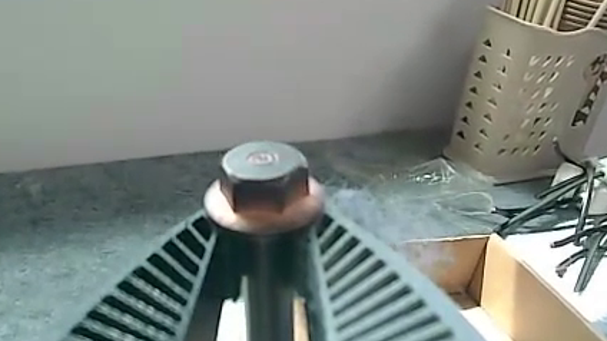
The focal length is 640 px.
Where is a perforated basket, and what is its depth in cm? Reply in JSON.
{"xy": [538, 83], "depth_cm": 58.8}
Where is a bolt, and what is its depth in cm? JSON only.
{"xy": [265, 174], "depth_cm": 11.5}
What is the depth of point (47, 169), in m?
0.504
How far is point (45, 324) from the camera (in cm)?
36.0
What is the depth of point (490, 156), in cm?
61.2
